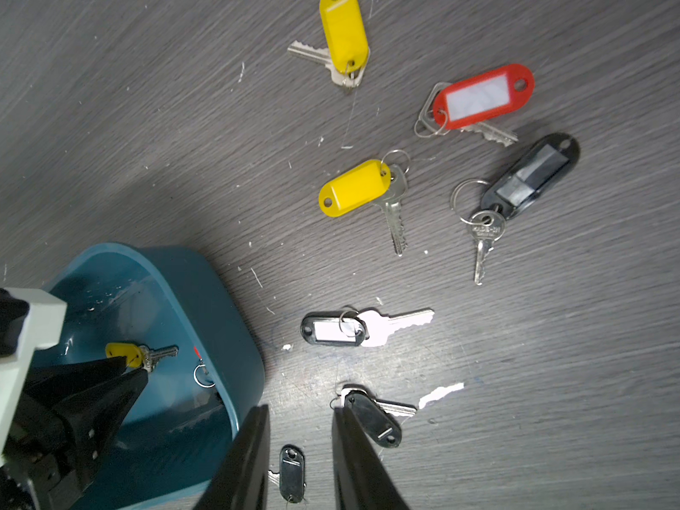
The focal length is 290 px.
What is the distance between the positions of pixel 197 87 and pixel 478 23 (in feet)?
0.604

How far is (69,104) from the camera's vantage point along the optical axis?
0.755 ft

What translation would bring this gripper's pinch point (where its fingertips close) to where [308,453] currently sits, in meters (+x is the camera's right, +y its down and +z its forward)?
(-0.017, 0.104, 0.143)

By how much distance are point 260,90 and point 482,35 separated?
135mm

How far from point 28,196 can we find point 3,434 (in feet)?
0.790

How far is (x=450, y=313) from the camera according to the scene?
194mm

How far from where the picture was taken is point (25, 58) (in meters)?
0.232

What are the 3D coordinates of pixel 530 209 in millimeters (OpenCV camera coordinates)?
(106, -24, 175)

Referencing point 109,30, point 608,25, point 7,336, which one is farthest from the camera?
point 109,30

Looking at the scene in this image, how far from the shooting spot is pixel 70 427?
16.1 cm

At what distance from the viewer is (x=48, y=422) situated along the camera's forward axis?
15.9cm

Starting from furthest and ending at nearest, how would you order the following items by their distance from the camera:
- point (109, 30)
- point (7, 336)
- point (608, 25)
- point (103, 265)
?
point (109, 30), point (103, 265), point (608, 25), point (7, 336)

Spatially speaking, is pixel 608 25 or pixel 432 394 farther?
pixel 432 394

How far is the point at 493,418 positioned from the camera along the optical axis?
20.0 centimetres

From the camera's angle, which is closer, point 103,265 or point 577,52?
point 577,52

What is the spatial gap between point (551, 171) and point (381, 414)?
176 millimetres

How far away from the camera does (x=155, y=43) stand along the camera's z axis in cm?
20.3

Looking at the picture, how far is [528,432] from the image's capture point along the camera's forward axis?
0.197 metres

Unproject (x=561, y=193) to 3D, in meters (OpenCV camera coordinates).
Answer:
(0.119, -0.031, 0.170)

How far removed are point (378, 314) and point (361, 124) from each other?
0.118m

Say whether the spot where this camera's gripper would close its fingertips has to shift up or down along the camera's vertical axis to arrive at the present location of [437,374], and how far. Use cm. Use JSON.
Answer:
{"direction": "down", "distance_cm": 2.5}

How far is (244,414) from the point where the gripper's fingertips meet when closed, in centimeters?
9.8

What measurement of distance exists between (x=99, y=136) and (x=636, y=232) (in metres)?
0.380

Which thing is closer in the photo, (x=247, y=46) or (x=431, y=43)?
(x=431, y=43)

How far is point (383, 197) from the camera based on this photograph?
187 mm

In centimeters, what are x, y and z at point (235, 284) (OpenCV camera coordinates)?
(-8.7, 2.2, 22.4)

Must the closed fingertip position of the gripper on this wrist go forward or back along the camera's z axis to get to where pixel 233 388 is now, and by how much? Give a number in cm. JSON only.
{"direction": "forward", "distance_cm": 7.1}
